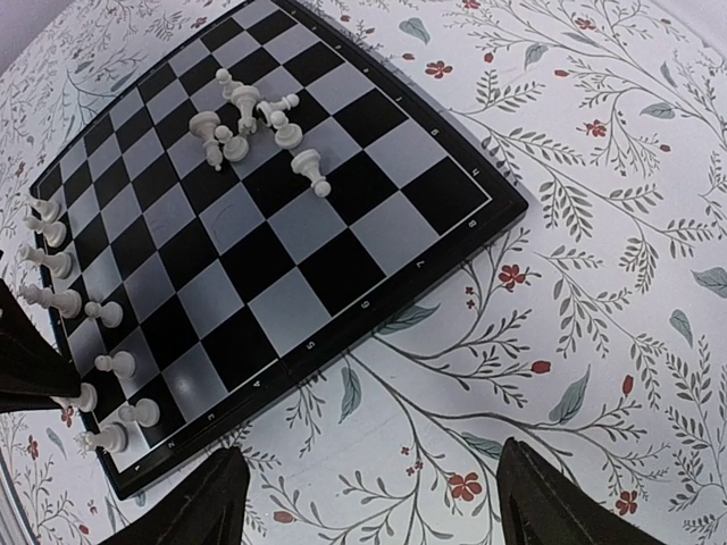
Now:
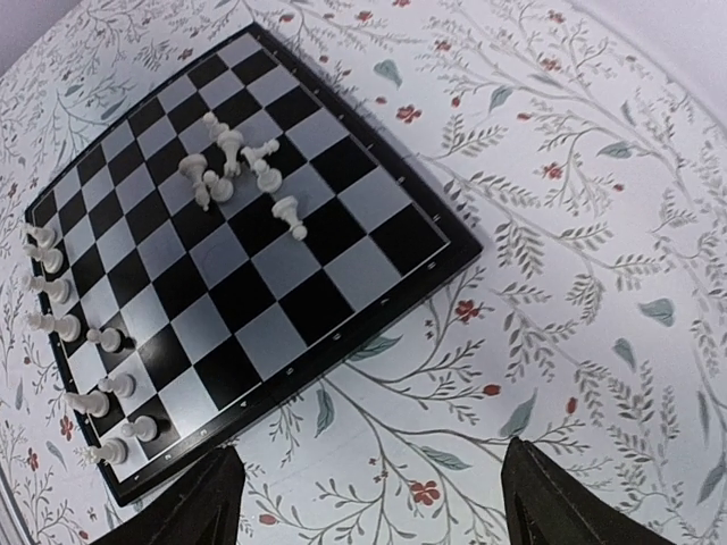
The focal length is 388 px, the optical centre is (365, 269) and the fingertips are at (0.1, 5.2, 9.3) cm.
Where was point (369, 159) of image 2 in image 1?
[399, 111]
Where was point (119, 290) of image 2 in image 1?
[123, 260]
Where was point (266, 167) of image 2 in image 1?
[285, 119]
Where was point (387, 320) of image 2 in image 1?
[423, 286]
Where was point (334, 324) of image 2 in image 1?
[362, 290]
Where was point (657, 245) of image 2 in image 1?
[708, 210]
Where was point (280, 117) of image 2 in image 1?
[299, 73]
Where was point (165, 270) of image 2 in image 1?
[172, 237]
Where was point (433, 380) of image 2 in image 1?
[475, 356]
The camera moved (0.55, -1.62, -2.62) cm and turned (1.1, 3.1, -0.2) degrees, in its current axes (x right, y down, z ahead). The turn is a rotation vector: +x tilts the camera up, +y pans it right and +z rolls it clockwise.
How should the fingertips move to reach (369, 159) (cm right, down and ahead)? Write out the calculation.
Same point in image 1: (399, 111)
Lens distortion: too large to triangulate
Depth ≈ 23.0 cm
Right of the camera ≈ 0.3 cm
Down from the camera ≈ -6.7 cm
From the fingertips = (right, down, depth) − fingertips = (0.3, -6.7, 23.0) − (0.1, 5.2, 9.3) = (0.2, -11.9, 13.7) cm
Would closing now pinch that exact spot? no
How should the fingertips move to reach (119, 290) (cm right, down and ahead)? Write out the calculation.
Same point in image 1: (123, 260)
Lens distortion: too large to triangulate
Depth ≈ 22.6 cm
Right of the camera ≈ -16.6 cm
Down from the camera ≈ 1.4 cm
From the fingertips = (right, down, depth) − fingertips = (-16.6, 1.4, 22.6) − (0.1, 5.2, 9.3) = (-16.7, -3.8, 13.3) cm
Would closing now pinch that exact spot? no
